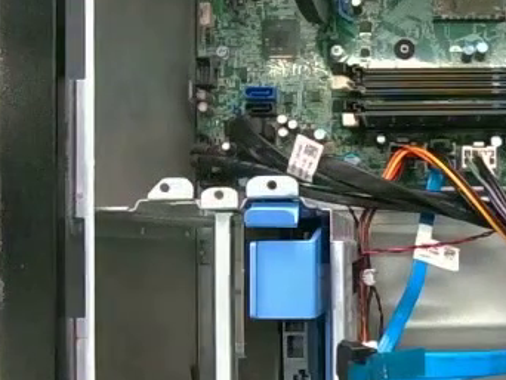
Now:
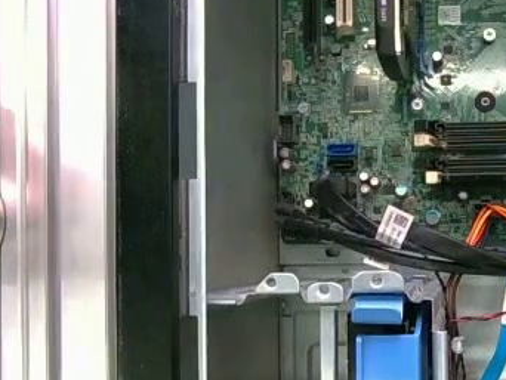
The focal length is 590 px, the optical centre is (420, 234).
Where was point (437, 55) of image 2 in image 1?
[356, 1]
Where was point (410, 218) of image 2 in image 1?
[320, 148]
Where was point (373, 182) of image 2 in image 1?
[291, 125]
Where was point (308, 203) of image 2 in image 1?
[225, 146]
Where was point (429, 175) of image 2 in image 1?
[346, 116]
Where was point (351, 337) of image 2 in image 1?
[246, 245]
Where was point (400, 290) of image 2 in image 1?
[295, 195]
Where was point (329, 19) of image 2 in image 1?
out of view
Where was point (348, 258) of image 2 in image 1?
hidden
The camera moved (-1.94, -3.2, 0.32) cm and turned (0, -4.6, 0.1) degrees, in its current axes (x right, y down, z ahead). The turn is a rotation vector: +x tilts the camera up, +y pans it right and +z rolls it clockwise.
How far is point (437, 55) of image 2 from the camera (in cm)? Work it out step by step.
Same point in image 1: (356, 1)
Lens distortion: small
With the camera's turn undone = (356, 1) rotated by (0, 4.6, -0.1) degrees = (403, 2)
Disparity in y = 2 - 55 = -53 px
Pixels from centre = 2 - 234 = -232 px
Depth = (focal length * move down - pixels from centre * move ahead) / disparity = (590 * (-3.2) - (-232) * 0.32) / (-53) = (-1888 - (-74.24)) / (-53) = -1813.76 / (-53) = 34.2 cm
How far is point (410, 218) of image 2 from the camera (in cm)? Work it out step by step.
Same point in image 1: (320, 148)
Lens distortion: small
With the camera's turn undone = (320, 148) rotated by (0, 4.6, -0.1) degrees = (368, 149)
Disparity in y = 149 - 218 = -69 px
Pixels from centre = 149 - 234 = -85 px
Depth = (focal length * move down - pixels from centre * move ahead) / disparity = (590 * (-3.2) - (-85) * 0.32) / (-69) = (-1888 - (-27.2)) / (-69) = -1860.8 / (-69) = 27.0 cm
